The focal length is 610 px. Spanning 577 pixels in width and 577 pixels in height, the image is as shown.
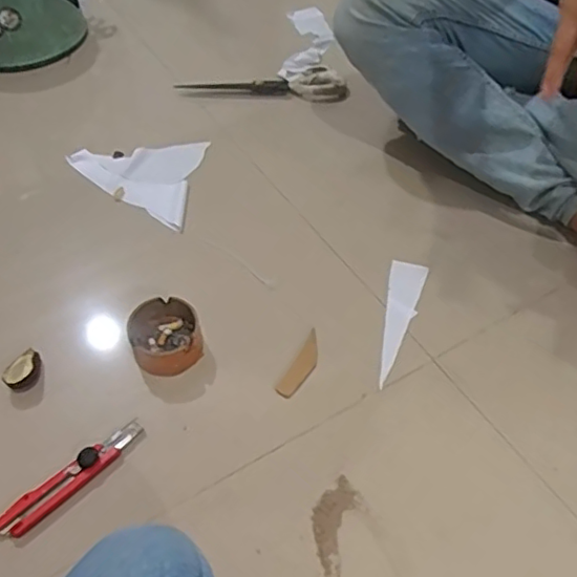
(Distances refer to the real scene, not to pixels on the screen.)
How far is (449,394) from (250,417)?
223 mm

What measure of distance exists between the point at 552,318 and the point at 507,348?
76 mm

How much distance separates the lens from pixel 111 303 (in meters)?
0.74

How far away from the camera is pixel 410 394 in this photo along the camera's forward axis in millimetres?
697

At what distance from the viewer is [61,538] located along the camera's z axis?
60.0 cm

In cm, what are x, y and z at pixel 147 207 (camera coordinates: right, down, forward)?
(-20.8, -12.0, 87.9)

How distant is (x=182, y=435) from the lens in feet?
2.19

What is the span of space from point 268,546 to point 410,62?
24.42 inches

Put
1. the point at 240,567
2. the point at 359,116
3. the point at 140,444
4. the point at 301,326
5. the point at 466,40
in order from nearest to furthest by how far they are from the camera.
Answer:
1. the point at 240,567
2. the point at 140,444
3. the point at 301,326
4. the point at 466,40
5. the point at 359,116

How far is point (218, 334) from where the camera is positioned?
2.426 ft

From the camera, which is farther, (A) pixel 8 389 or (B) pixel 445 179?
(B) pixel 445 179

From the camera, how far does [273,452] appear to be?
0.66m

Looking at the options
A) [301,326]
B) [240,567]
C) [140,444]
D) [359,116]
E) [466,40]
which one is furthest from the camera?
[359,116]

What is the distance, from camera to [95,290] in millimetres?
746

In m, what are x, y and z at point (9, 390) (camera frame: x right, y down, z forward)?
(-0.322, 0.118, 0.691)

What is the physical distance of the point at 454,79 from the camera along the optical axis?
82.3 centimetres

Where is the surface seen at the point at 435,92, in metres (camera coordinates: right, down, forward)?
(0.201, -0.268, 0.832)

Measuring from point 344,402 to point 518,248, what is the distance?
1.111 feet

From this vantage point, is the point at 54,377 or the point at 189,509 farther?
the point at 54,377

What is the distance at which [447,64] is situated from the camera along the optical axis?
0.82m

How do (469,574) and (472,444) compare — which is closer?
(469,574)

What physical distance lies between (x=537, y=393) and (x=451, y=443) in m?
0.12

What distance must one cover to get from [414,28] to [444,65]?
0.06m
